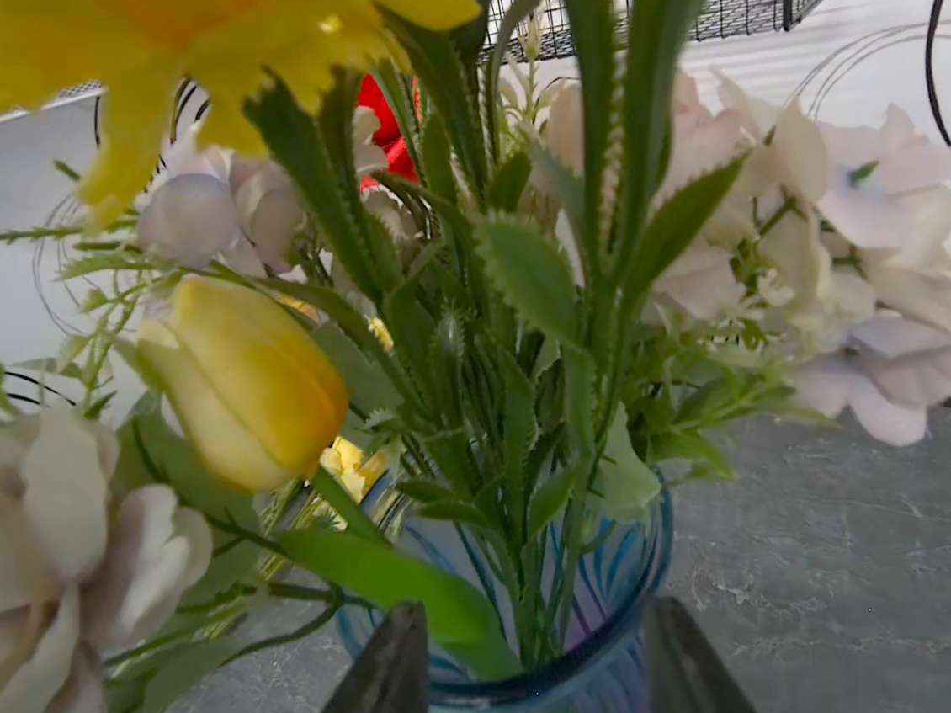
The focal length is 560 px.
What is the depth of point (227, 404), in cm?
11.1
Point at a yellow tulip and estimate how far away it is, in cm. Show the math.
Location: (252, 384)
Opposite edges: (176, 290), (312, 473)
Apparent span = √((312 - 176)² + (473 - 290)²) = 228 px
Actual span ≈ 4.5 cm
Distance = focal length · actual span / apparent span = 560 · 4.5 / 228 = 11.1 cm
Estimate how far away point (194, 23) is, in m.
0.072
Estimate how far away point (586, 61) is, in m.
0.073
